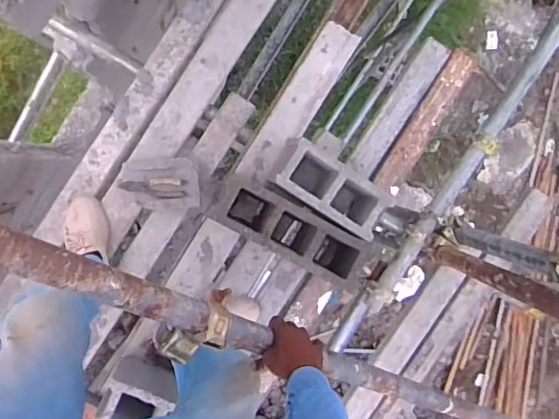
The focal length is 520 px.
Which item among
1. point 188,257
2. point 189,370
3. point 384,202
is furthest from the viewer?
point 188,257

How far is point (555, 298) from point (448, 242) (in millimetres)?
496

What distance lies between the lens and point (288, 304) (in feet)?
4.958

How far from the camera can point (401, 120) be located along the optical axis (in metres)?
1.522

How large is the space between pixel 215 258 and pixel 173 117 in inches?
16.20

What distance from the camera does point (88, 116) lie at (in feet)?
7.767

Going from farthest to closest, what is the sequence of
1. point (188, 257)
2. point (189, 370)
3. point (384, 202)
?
point (188, 257), point (384, 202), point (189, 370)

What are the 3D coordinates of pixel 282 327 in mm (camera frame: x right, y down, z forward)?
(4, 199, 883)

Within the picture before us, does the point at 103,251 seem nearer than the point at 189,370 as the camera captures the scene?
No

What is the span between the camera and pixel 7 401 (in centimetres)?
64.7

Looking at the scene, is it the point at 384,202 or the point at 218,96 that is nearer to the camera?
the point at 384,202

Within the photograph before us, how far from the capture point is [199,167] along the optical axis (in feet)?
4.609

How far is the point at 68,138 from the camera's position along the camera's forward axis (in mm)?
2396

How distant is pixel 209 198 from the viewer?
4.658 ft

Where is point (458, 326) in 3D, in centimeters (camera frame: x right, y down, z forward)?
(52.7, 34.6, 158.2)

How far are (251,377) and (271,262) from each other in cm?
59.0

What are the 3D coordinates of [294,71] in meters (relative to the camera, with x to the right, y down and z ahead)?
(0.041, -0.391, 1.481)

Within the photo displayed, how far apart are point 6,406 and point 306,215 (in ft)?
2.741

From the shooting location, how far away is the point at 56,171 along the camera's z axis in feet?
7.022

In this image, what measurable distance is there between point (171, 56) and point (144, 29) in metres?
0.879

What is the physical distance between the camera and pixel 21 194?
6.051 ft

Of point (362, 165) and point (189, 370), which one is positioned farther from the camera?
point (362, 165)

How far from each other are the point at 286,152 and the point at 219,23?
412 millimetres
